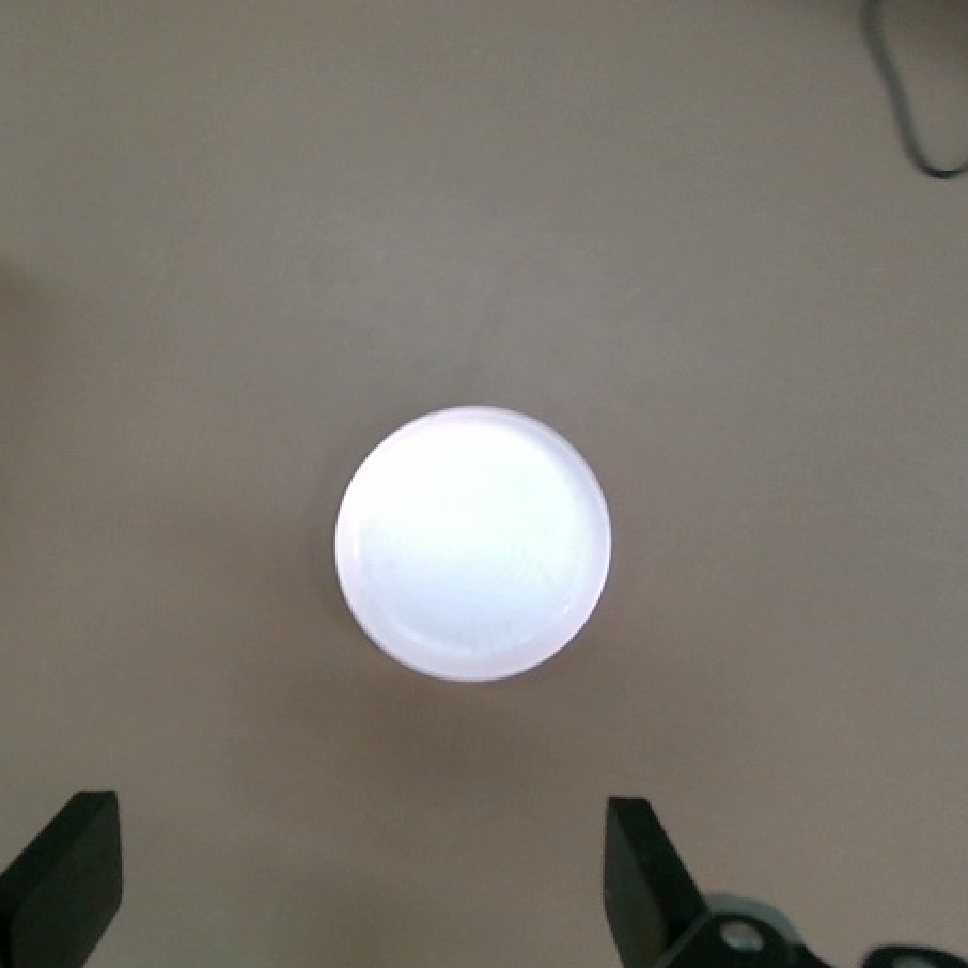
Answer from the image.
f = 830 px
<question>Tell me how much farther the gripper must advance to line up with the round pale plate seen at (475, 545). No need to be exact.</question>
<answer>0.41 m</answer>
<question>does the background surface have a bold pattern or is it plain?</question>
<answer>plain, with soft shadows</answer>
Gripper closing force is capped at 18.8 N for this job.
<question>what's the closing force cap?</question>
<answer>18.8 N</answer>
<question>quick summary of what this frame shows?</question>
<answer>A round white object sits on a plain brownish-grey surface, with dark gripper fingers at the bottom and part of a dark cable in the top right corner.</answer>
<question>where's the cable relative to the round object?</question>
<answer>The dark cable is up and to the right of the round white object.</answer>
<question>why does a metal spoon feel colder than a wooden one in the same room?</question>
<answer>Metal conducts heat away from your hand faster than wood does.</answer>
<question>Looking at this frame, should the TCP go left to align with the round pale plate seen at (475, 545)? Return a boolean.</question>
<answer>false</answer>
